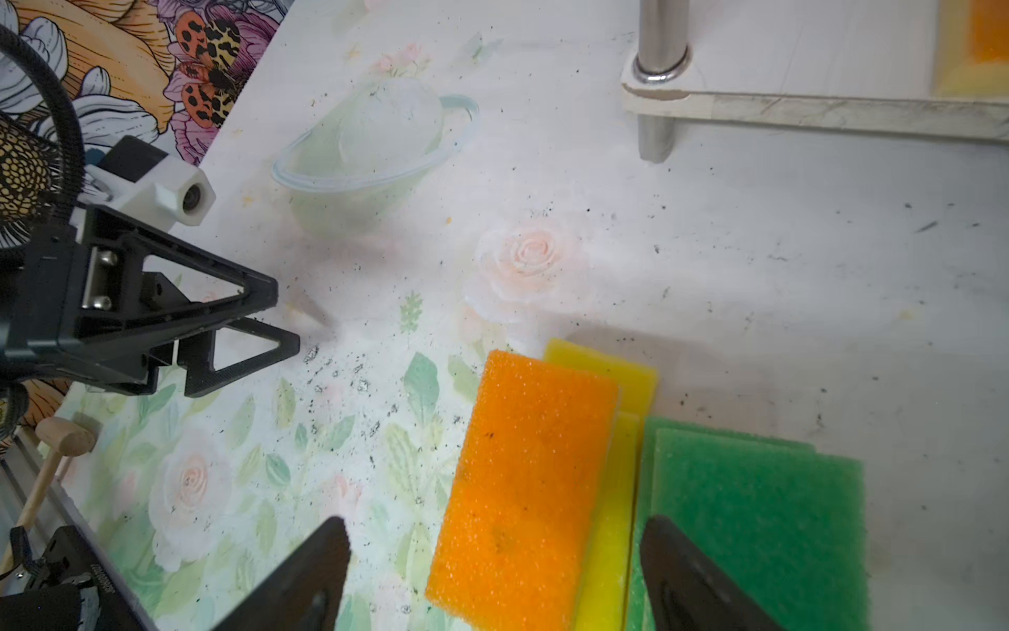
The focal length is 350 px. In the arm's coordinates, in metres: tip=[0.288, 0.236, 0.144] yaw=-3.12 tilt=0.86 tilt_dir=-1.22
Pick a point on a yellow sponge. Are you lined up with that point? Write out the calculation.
Yellow sponge: pixel (610, 492)
Where the gripper would land if lowered vertically: (552, 505)
Gap right in the image ~ 0.023 m
Gap up in the image ~ 0.004 m
Image right, in the arm's axes = (cos(yaw), sin(yaw)) = (cos(-3.12), sin(-3.12)) = (-1.000, -0.022)
Image up, in the arm's axes = (-sin(yaw), cos(yaw)) = (0.022, -1.000)
Move = gap right * image right + gap up * image up = 0.023 * (-1.000, -0.022) + 0.004 * (0.022, -1.000) = (-0.023, -0.005) m
New position = tip + move = (0.288, 0.236) + (-0.023, -0.005) = (0.265, 0.231) m
Distance to move = sqrt((-0.023)**2 + (-0.005)**2) = 0.024 m
Lined up (within 0.02 m)? 0.024 >= 0.02, so no
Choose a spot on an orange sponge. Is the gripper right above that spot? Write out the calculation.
Orange sponge: pixel (524, 464)
Where the gripper would land if lowered vertically: (552, 505)
Gap right in the image ~ -0.013 m
Gap up in the image ~ 0.015 m
Image right, in the arm's axes = (cos(yaw), sin(yaw)) = (cos(-3.12), sin(-3.12)) = (-1.000, -0.022)
Image up, in the arm's axes = (-sin(yaw), cos(yaw)) = (0.022, -1.000)
Move = gap right * image right + gap up * image up = -0.013 * (-1.000, -0.022) + 0.015 * (0.022, -1.000) = (0.013, -0.015) m
New position = tip + move = (0.288, 0.236) + (0.013, -0.015) = (0.301, 0.221) m
Distance to move = sqrt(0.013**2 + (-0.015)**2) = 0.01985 m
Lined up (within 0.02 m)? 0.01985 < 0.02, so yes
